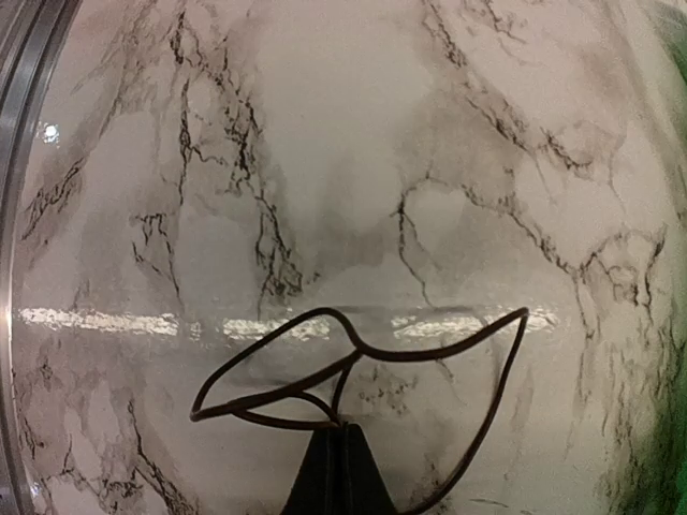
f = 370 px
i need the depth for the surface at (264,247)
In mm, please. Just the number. 105
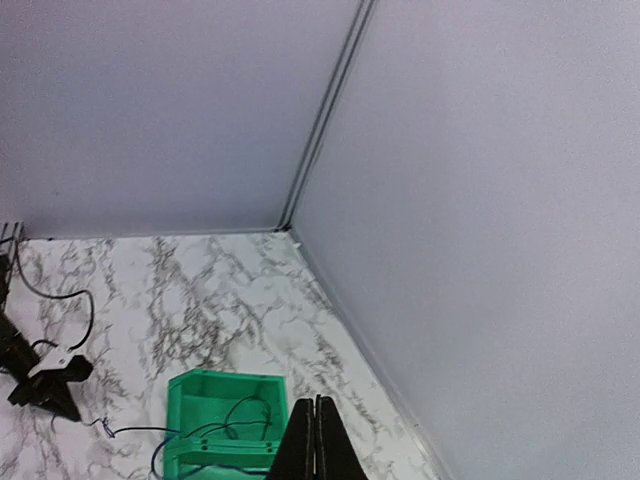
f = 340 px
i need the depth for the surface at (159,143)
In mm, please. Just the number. 697
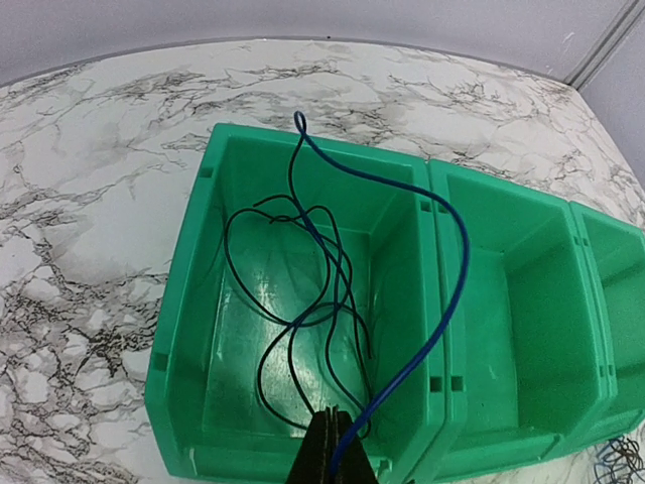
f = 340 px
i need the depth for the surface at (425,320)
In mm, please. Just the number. 143
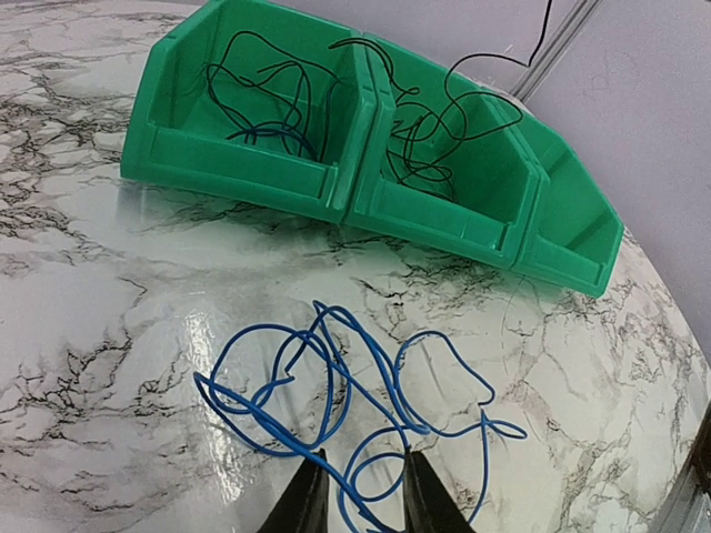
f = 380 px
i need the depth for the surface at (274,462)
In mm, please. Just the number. 138
